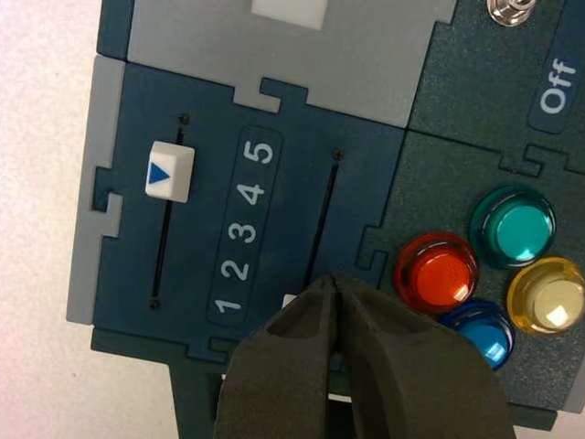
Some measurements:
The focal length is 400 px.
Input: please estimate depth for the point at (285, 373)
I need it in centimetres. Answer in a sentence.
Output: Measured from the camera, the point at (285, 373) is 7.3 cm away.
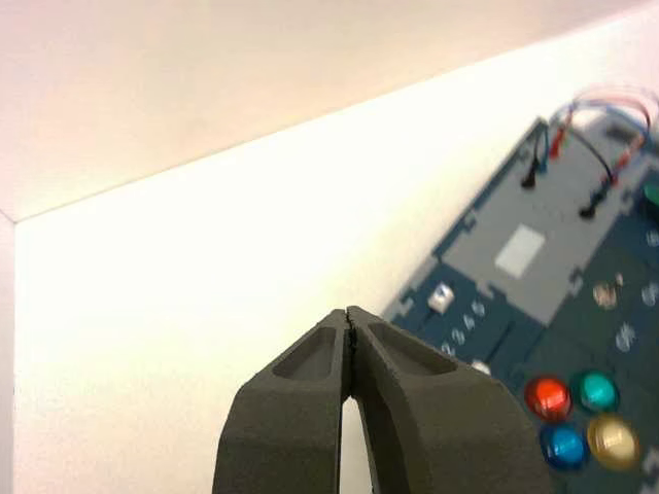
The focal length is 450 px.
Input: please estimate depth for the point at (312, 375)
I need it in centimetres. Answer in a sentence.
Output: Measured from the camera, the point at (312, 375) is 8.9 cm away.
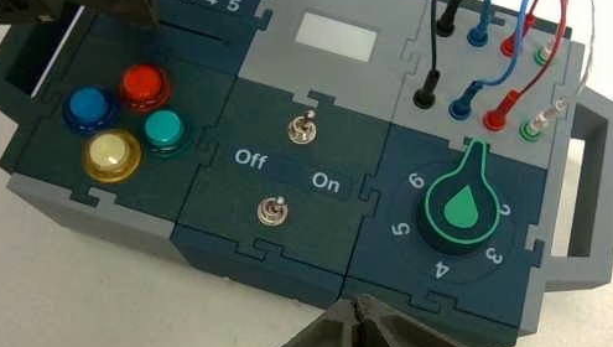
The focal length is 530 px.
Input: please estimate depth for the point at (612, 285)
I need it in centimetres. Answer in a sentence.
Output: Measured from the camera, the point at (612, 285) is 37.1 cm away.
